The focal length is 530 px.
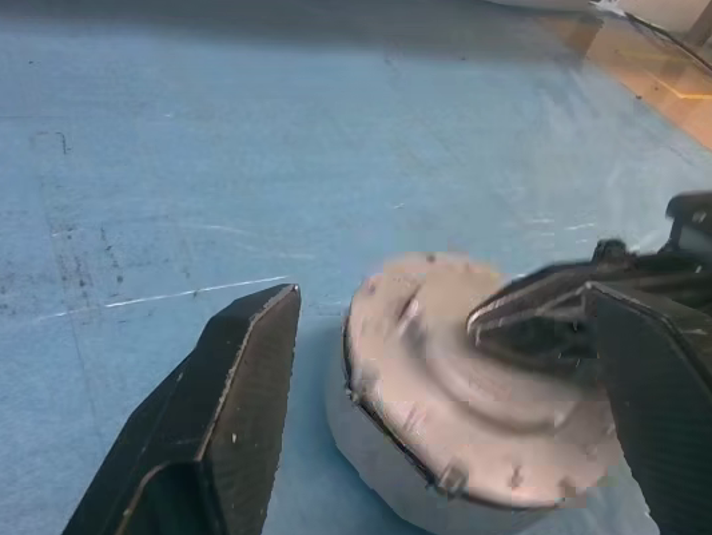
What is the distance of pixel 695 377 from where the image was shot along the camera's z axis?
2.67 inches

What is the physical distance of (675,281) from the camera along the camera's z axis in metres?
0.15

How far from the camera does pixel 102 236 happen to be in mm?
218

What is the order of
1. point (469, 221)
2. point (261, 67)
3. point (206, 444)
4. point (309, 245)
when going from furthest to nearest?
point (261, 67) → point (469, 221) → point (309, 245) → point (206, 444)

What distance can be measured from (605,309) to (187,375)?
0.07 m

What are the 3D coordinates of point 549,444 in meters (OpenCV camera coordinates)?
(0.055, 0.051, 0.146)

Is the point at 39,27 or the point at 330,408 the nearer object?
the point at 330,408

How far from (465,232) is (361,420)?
16.7 centimetres

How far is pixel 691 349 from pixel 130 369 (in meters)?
0.17

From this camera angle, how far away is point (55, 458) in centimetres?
15.4

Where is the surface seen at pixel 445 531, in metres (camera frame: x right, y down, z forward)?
(0.027, 0.079, 0.155)

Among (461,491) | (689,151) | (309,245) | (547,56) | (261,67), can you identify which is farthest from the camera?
(547,56)

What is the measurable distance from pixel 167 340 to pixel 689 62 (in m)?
0.98

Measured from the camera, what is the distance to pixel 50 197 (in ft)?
0.74

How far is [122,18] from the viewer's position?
0.36 m

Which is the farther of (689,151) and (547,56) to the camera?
(547,56)

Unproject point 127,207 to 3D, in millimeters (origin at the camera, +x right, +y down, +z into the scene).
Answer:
(-100, -26, 233)

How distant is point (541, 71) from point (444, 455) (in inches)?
20.59

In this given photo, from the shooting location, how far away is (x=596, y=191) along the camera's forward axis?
379 mm

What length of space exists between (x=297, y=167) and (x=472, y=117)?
184mm

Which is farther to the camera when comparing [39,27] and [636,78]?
[636,78]

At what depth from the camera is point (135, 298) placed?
0.657ft

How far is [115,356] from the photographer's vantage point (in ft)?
0.59
